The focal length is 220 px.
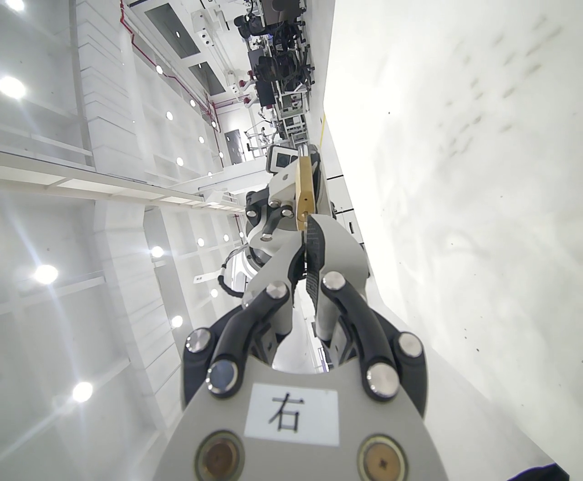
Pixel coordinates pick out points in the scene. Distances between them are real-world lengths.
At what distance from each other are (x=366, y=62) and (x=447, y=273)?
284mm

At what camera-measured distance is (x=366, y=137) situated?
359 mm

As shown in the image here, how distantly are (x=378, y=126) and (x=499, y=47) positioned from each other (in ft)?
0.632

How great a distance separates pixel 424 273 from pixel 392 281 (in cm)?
16.6

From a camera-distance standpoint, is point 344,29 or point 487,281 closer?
point 487,281

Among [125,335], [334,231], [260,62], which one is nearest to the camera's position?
[334,231]

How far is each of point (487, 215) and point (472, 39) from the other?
0.120m

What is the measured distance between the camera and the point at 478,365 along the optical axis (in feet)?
0.749

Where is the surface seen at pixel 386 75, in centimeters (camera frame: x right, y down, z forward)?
(10.0, -17.6, 24.1)

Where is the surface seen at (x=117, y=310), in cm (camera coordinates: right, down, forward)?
(-257.0, 113.3, 293.3)

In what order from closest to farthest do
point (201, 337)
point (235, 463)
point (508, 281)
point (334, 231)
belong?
point (235, 463) → point (201, 337) → point (334, 231) → point (508, 281)

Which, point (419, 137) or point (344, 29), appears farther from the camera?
point (344, 29)

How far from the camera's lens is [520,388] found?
0.172 m

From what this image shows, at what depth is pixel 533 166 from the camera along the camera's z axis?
0.381 feet

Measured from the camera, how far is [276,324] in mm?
83

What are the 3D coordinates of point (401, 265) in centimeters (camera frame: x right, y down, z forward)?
(18.0, 6.0, 37.8)

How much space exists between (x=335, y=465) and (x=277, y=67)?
487.0 centimetres

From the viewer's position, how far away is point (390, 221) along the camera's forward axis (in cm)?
36.5

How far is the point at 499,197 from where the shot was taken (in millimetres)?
147

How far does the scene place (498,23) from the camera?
105mm

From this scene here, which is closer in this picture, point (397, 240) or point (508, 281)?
point (508, 281)

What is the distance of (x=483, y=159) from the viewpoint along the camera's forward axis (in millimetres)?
150

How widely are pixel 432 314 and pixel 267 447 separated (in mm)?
344
